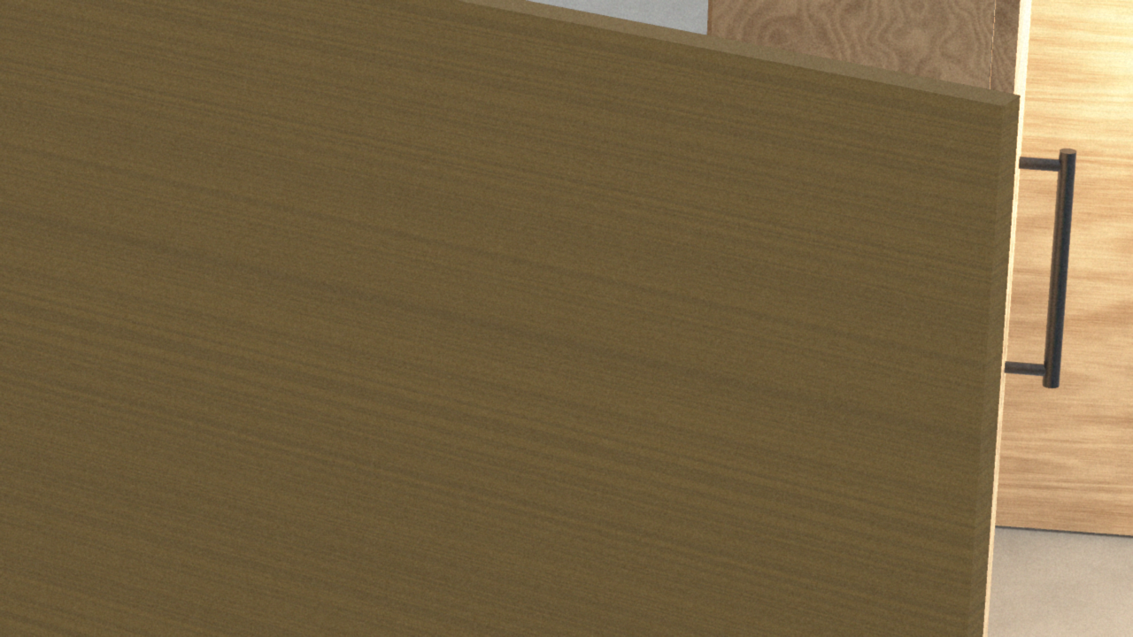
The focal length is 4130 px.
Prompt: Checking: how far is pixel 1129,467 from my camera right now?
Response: 9.6 ft

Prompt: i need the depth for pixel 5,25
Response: 7.4 ft

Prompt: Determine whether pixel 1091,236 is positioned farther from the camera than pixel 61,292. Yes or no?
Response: yes

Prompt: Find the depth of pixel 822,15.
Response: 7.8 ft

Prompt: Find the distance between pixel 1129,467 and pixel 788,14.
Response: 2.2 ft

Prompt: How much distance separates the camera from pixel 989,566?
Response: 8.7 ft

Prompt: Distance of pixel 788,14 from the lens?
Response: 7.8 ft

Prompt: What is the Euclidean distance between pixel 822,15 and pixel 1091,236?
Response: 1.8 ft

